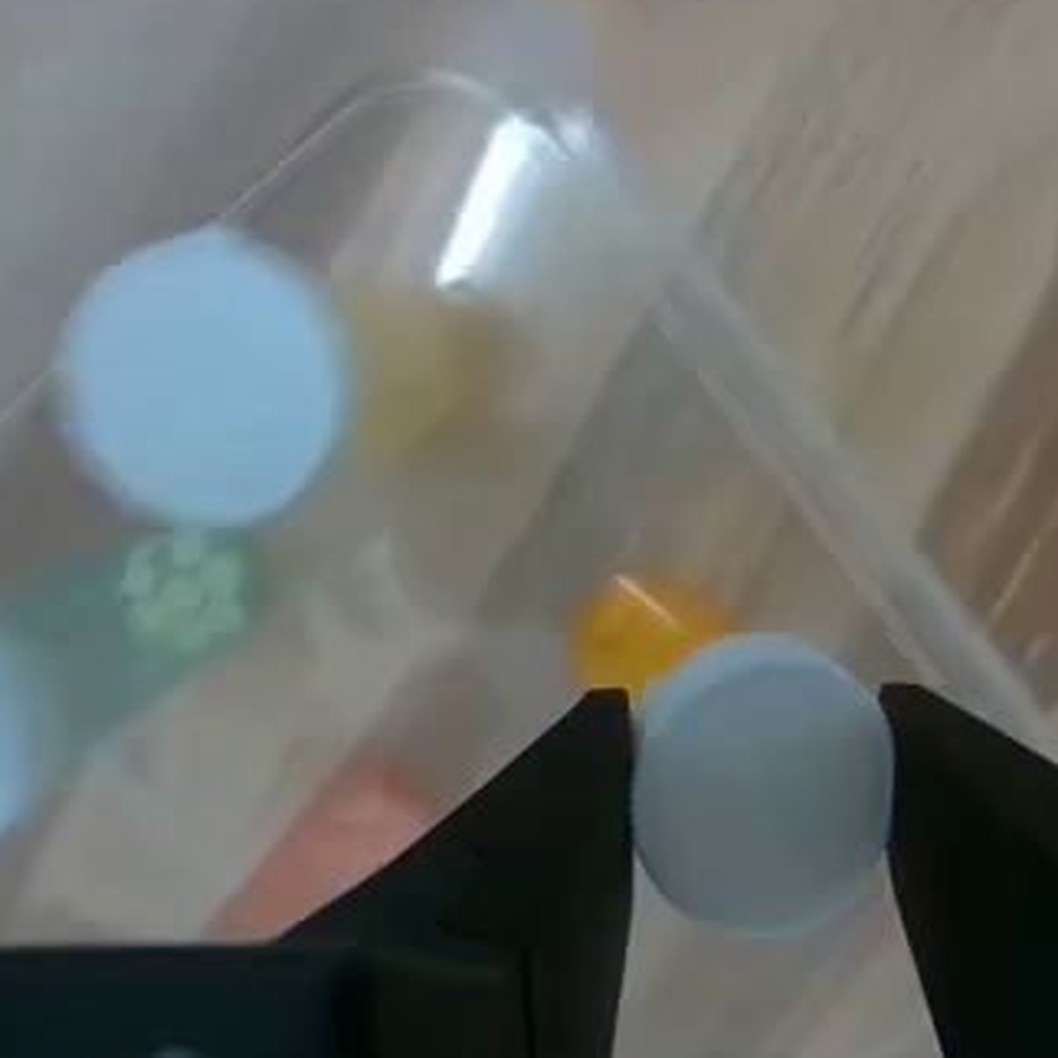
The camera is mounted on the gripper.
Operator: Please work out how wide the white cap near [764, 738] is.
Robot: 23 mm, roughly.
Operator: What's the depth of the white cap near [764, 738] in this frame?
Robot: The camera is 89 mm from the white cap near [764, 738].
